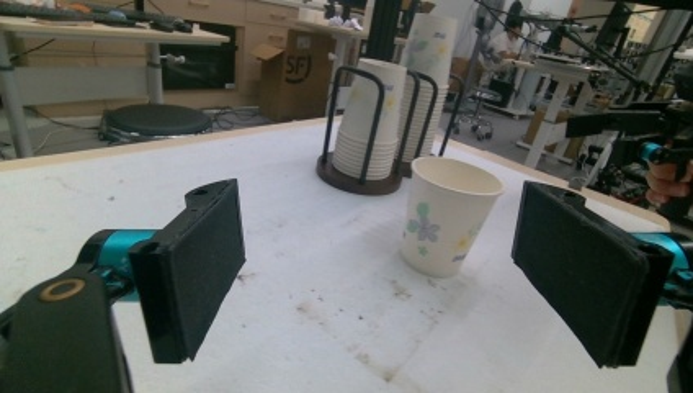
I'd like the distance from the camera to the cup at (445, 215). In centimeters, please. Number only.
Answer: 25.8
In this picture, how far from the camera is the spot at pixel (229, 331) (centimeters)? Number only.
Answer: 20.9
Of the spot at pixel (242, 269) and the spot at pixel (677, 164), which lies nearer to the camera?
Answer: spot at pixel (242, 269)
